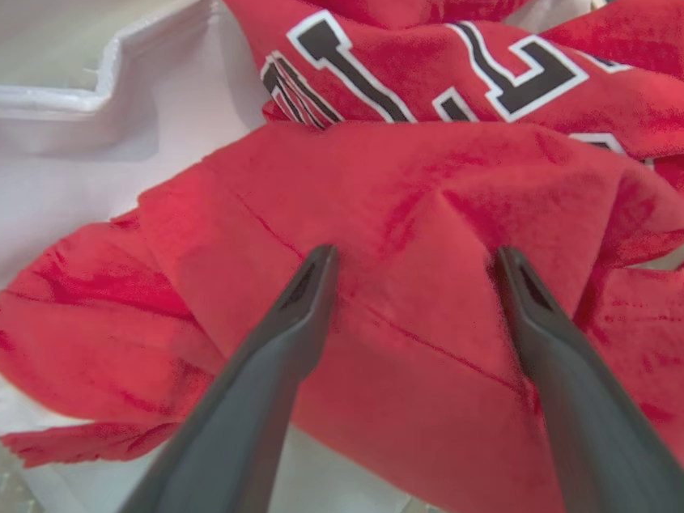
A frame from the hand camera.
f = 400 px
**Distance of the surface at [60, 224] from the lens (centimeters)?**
18.6 centimeters.

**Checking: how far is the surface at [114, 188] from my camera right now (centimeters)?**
The depth is 19.6 centimeters.

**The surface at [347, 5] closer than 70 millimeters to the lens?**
Nope

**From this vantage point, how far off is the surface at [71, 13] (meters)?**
It's about 0.146 meters away.

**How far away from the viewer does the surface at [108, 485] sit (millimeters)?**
164 millimeters, roughly.

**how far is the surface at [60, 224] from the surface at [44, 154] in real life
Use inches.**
Roughly 1.3 inches in a straight line.

